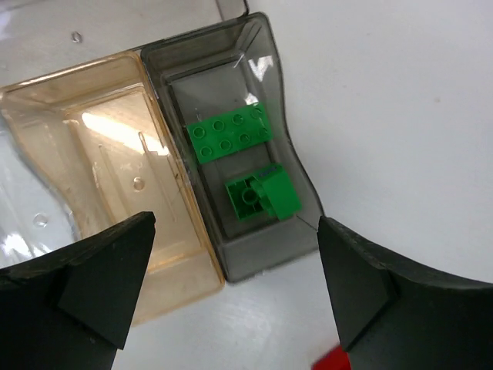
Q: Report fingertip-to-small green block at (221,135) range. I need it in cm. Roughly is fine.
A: 11 cm
